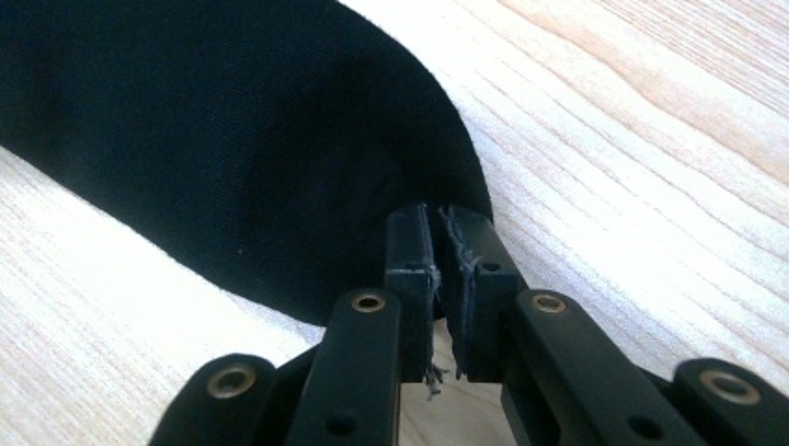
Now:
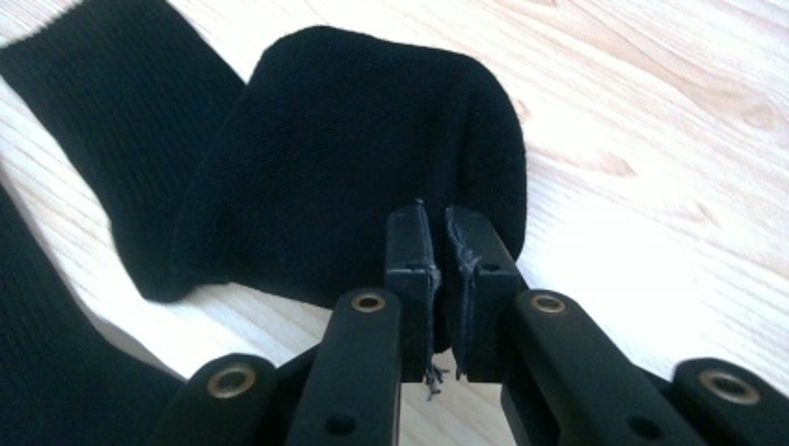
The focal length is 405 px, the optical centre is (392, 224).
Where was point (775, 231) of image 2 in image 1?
out of view
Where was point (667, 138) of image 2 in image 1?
out of view
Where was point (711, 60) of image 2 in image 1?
out of view
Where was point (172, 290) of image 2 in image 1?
out of view
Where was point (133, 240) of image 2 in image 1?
out of view
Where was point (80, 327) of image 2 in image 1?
out of view
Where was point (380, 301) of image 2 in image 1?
on the gripper
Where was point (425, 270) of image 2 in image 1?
on the gripper
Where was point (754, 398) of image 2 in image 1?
on the gripper
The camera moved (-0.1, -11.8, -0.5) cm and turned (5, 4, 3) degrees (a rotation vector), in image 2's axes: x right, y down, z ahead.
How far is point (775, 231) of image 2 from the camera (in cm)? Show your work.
Match in image 1: out of view, so can't triangulate
Estimated depth ≈ 16.7 cm
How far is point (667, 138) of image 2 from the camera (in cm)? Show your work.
Match in image 1: out of view, so can't triangulate
Estimated depth ≈ 17.7 cm
